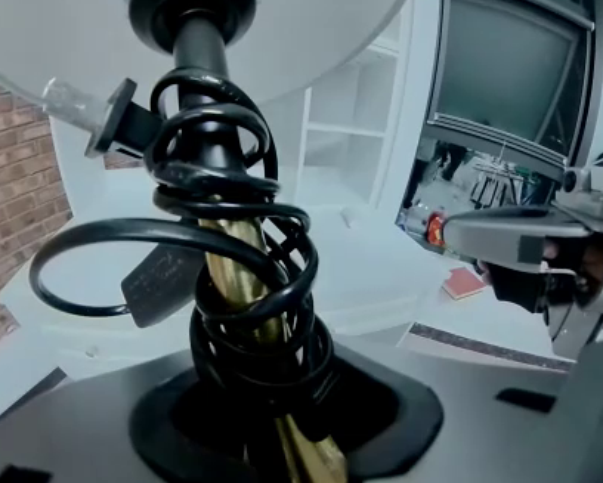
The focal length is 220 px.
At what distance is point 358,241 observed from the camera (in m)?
0.576

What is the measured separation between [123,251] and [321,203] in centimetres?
56.7

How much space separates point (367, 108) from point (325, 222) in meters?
0.425

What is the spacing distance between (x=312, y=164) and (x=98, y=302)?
0.851m

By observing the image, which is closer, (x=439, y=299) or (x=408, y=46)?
(x=408, y=46)

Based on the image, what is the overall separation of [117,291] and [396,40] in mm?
917

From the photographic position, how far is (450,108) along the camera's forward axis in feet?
2.772

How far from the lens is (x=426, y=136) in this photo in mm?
919

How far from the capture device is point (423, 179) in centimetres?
122.9

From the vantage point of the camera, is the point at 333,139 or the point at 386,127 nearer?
the point at 386,127

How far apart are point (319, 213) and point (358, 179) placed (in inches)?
9.44

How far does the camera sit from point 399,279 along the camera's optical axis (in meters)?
0.479

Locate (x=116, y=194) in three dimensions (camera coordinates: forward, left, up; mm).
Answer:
(626, 658, 158)

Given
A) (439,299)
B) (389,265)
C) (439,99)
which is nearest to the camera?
(389,265)

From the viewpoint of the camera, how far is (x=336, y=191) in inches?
31.89

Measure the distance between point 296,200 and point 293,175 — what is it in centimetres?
7.7

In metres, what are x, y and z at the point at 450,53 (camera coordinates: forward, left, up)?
(0.701, -0.685, 0.800)

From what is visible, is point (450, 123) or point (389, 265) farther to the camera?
point (450, 123)

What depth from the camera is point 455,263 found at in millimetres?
1157

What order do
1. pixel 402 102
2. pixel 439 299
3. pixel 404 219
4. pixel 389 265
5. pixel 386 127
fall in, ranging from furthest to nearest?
1. pixel 404 219
2. pixel 439 299
3. pixel 402 102
4. pixel 386 127
5. pixel 389 265

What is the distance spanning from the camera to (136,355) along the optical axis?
0.372 m

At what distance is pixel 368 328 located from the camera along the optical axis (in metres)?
0.510

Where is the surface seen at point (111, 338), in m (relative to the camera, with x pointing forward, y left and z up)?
(0.334, 0.364, -0.203)
